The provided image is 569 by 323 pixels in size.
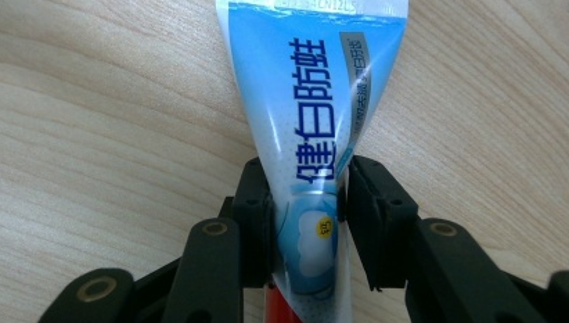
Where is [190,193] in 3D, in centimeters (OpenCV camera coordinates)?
(-3.4, 1.2, 11.0)

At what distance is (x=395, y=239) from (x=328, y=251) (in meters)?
0.016

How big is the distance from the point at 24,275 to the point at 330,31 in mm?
132

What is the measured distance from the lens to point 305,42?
7.8 centimetres

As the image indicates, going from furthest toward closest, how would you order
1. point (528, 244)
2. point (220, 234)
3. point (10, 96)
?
point (528, 244)
point (10, 96)
point (220, 234)

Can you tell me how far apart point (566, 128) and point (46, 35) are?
0.655 ft

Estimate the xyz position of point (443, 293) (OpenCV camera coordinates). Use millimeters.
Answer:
(29, 24, 53)

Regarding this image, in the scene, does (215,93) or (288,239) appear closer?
(288,239)

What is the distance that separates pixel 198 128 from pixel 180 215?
33 mm

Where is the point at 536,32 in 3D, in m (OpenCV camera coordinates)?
(0.099, -0.051, 0.117)

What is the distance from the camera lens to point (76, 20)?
9.9 centimetres

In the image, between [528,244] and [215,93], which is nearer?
[215,93]

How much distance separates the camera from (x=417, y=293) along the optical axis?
6.6 cm

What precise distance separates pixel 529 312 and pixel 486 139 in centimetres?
9.2

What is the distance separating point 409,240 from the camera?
71mm

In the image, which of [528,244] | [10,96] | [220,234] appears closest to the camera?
[220,234]

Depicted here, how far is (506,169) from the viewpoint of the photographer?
0.404 ft

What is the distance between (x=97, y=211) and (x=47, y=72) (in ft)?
0.163

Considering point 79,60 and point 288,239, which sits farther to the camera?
point 79,60

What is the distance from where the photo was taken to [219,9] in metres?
0.082

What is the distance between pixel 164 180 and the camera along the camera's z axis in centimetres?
10.9

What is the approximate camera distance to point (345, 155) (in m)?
0.076

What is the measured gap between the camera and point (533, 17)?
116 millimetres
